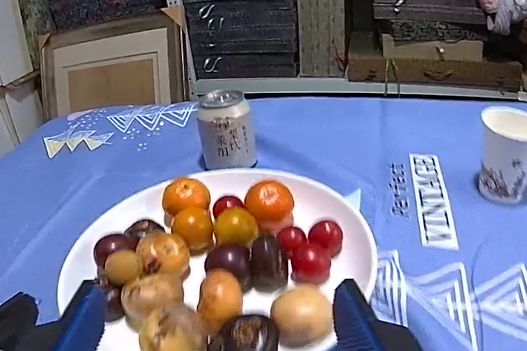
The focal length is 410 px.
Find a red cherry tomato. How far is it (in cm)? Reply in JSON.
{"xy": [309, 260], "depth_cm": 31.1}
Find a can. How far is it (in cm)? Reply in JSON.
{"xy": [223, 115], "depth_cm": 46.2}
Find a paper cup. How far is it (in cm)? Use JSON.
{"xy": [513, 133], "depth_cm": 33.0}
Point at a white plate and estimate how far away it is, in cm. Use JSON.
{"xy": [316, 202], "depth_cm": 38.2}
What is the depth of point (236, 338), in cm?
25.1
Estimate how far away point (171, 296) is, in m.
0.289
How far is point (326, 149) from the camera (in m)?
0.508
